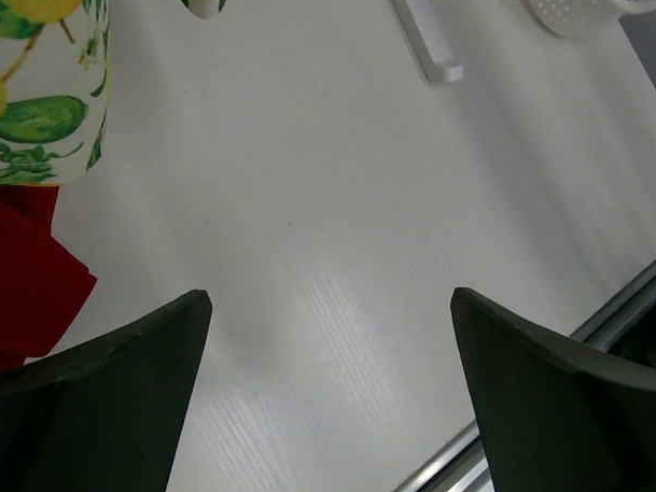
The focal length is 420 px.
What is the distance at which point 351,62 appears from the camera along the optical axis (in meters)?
0.406

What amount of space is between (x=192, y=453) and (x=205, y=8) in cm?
27.3

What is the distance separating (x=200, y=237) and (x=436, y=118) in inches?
10.53

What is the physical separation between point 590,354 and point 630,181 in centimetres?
56.4

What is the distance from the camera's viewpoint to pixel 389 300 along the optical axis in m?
0.367

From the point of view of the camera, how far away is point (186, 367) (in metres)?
0.127

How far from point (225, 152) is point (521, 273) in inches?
12.43

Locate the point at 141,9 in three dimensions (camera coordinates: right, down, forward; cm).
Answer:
(-15.4, -19.6, 34.2)

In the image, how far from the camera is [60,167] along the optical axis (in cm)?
12.4

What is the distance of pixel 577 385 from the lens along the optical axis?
2.84 inches

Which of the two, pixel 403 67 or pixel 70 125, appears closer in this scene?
pixel 70 125

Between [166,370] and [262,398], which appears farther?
[262,398]

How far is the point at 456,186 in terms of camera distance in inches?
16.58

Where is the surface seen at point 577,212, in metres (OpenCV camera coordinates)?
(0.290, -0.039, 0.479)

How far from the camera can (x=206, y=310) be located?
0.148m

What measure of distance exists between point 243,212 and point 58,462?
0.906 ft

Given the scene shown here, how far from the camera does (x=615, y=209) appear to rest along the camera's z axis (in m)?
0.505

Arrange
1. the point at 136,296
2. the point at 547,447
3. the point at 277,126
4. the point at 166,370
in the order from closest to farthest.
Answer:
the point at 547,447
the point at 166,370
the point at 136,296
the point at 277,126

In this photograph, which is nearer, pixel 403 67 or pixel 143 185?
pixel 143 185

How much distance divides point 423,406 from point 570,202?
11.74 inches

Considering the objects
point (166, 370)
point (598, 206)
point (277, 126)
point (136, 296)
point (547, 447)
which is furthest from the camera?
point (598, 206)

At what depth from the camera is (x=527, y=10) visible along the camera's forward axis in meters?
0.523

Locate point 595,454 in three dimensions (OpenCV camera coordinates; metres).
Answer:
(0.044, 0.035, 0.068)
